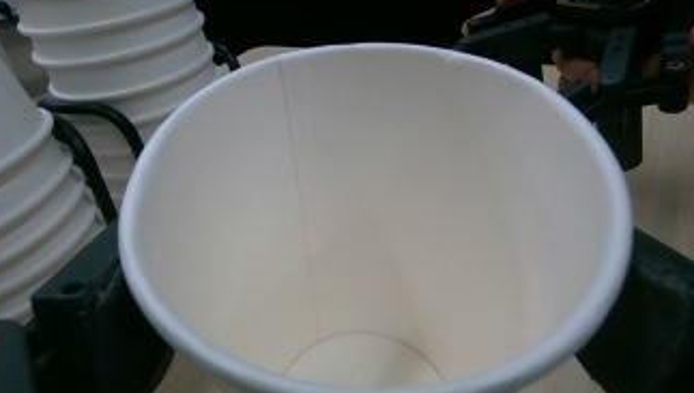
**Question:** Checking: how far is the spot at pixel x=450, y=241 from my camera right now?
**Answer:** I'd estimate 11.1 cm.

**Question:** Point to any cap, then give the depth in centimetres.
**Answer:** I don't see the cap anywhere in the frame.

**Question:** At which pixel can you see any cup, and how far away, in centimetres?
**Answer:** x=374, y=245, 13.0 cm

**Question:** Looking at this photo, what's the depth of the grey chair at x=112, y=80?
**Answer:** I don't see the grey chair anywhere in the frame.

